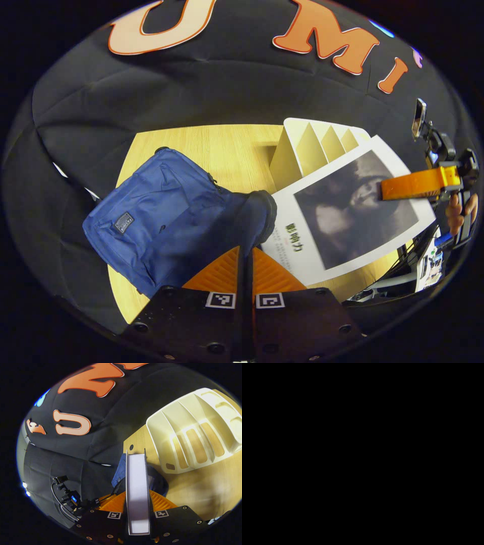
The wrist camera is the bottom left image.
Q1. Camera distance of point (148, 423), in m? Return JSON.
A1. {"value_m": 0.291}

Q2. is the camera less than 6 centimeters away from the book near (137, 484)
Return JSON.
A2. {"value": false}

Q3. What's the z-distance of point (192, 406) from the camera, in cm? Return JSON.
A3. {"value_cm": 14.7}

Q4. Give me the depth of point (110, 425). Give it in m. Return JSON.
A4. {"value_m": 0.547}

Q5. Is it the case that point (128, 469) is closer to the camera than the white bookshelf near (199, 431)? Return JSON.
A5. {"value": true}

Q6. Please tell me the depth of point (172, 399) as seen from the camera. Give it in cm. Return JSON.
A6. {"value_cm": 28.5}

